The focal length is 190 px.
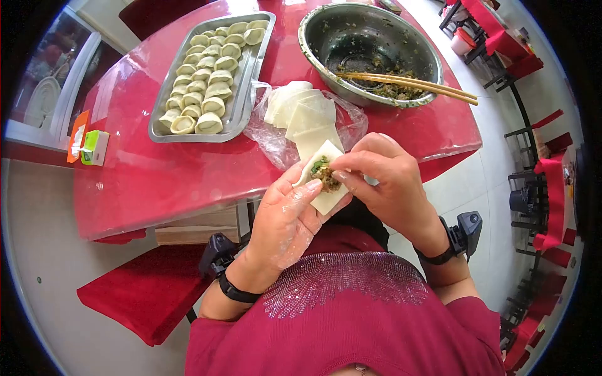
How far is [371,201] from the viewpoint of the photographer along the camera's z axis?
0.554 ft

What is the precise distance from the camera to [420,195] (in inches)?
5.77

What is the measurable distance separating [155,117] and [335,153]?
0.329 meters

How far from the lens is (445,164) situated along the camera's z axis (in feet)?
1.504

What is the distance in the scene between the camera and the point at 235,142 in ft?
0.953

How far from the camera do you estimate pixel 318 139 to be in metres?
0.264

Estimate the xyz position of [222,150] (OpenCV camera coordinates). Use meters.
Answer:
(-0.117, -0.068, 0.290)

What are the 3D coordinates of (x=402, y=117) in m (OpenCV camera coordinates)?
(0.185, -0.129, 0.277)

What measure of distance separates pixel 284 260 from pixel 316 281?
4.5cm

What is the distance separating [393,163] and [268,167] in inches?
7.45

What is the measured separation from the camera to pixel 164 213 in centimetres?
29.7

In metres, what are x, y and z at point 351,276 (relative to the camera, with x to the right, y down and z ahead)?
(0.065, 0.097, 0.202)

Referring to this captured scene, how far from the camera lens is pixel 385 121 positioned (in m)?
0.279

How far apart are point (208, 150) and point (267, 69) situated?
0.649 feet

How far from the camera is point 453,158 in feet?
1.411

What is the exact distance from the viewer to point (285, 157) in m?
0.270

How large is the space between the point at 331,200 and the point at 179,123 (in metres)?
0.279

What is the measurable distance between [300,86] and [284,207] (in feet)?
0.664
